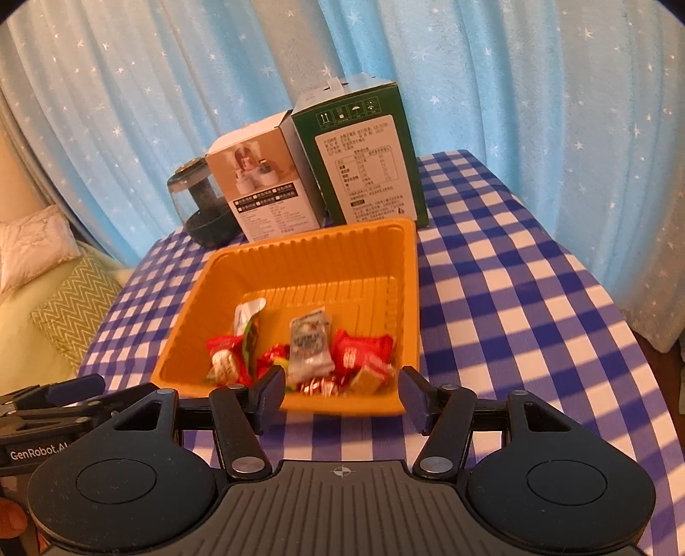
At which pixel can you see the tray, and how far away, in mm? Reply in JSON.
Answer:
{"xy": [308, 243], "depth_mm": 373}

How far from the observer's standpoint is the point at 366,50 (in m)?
0.540

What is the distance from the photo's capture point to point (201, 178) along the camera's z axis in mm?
512

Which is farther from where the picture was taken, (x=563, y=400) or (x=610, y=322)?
(x=610, y=322)

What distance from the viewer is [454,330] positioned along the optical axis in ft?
1.006

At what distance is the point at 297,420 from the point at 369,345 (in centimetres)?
10.1

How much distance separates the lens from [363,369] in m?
0.273

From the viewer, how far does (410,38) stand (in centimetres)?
44.5

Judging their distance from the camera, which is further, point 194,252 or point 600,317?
point 194,252

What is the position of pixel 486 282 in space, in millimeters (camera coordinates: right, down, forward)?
(160, -15, 331)

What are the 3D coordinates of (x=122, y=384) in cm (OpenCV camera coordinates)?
(-34.4, 13.9, 39.7)

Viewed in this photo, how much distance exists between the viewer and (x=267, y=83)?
2.133ft

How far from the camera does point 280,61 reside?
49.2 cm

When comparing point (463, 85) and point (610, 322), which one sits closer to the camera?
point (610, 322)

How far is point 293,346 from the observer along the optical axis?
0.317m

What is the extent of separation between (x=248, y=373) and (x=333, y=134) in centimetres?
28.3

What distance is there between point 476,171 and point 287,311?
0.410 metres

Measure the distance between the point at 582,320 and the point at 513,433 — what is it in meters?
0.282

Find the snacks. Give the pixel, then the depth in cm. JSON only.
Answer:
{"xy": [308, 346], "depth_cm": 31.0}
